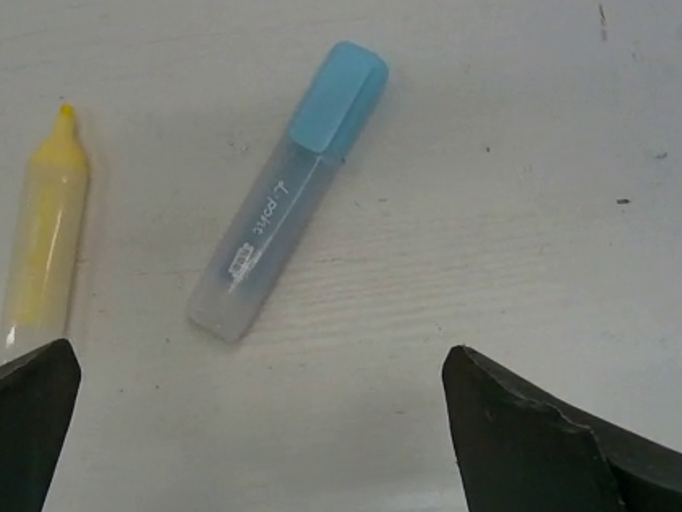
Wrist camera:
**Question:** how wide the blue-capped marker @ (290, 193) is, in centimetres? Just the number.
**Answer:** 2

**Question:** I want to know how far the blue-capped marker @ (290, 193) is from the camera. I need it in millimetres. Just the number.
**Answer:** 230

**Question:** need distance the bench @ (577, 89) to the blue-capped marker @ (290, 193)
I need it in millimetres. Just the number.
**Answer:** 114

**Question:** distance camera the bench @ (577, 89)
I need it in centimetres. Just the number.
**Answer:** 23

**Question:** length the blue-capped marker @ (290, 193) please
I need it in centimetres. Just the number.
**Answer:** 12

